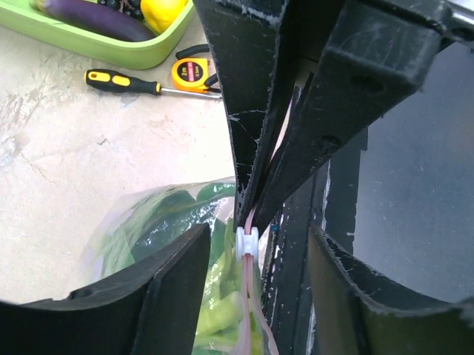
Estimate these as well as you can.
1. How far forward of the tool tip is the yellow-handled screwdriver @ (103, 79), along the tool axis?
32.4 centimetres.
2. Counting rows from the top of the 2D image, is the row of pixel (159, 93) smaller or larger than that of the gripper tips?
Smaller.
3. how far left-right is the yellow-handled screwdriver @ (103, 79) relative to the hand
Left: 23.6 centimetres.
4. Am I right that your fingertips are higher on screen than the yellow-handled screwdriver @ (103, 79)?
No.
